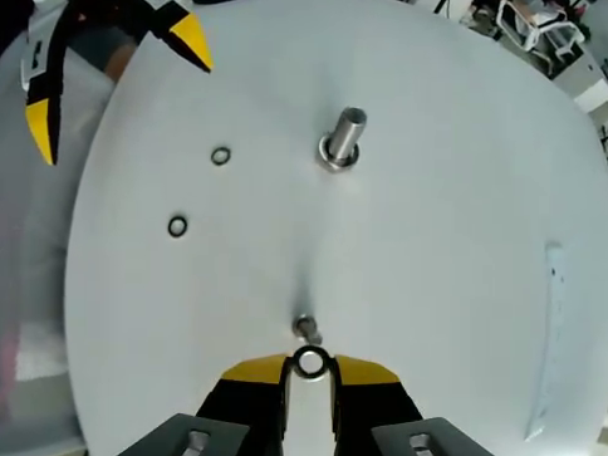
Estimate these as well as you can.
depth of point (x=176, y=328)
(in millimeters) A rough figure will do. about 188 mm
Give the depth of point (x=381, y=108) relative to the camera. (in millimeters) A rough figure will do. about 258 mm
Which is closer: point (x=353, y=369), point (x=204, y=220)? point (x=353, y=369)
Work out how far point (x=489, y=332) is from the camera's viewpoint. (in millimeters) A rough figure will do. about 217 mm
Let me know the depth of point (x=417, y=341). (in millimeters) A rough figure will do. about 208 mm
From point (x=381, y=108), how far is point (x=204, y=220) (millimeters)? A rough figure will do. about 211 mm
